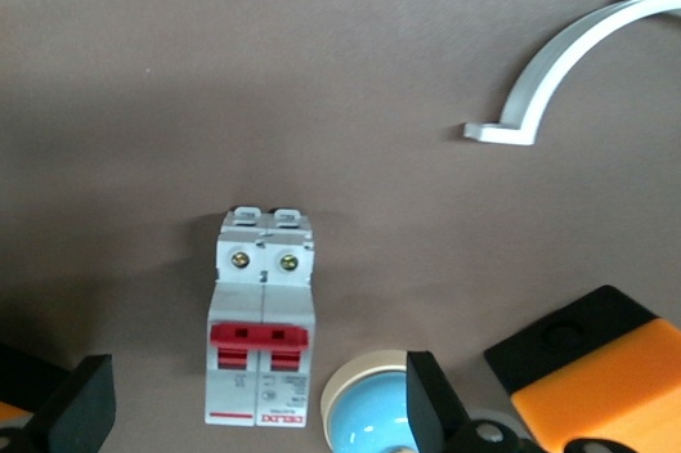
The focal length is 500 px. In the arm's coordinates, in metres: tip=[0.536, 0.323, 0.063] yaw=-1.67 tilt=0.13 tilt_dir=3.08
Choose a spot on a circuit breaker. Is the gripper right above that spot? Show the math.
Circuit breaker: at (263, 335)
Spot straight below the gripper: (260, 359)
Gap right in the image ~ 0.001 m
Gap up in the image ~ 0.011 m
Image right, in the arm's axes = (cos(yaw), sin(yaw)) = (cos(-1.67), sin(-1.67)) = (-0.099, -0.995)
Image up, in the arm's axes = (-sin(yaw), cos(yaw)) = (0.995, -0.099)
Move = gap right * image right + gap up * image up = 0.001 * (-0.099, -0.995) + 0.011 * (0.995, -0.099) = (0.011, -0.002) m
Goal = tip + move = (0.536, 0.323) + (0.011, -0.002) = (0.547, 0.321) m
Length of the move = sqrt(0.011**2 + (-0.002)**2) = 0.011 m
Lined up (within 0.02 m)? 0.011 < 0.02, so yes
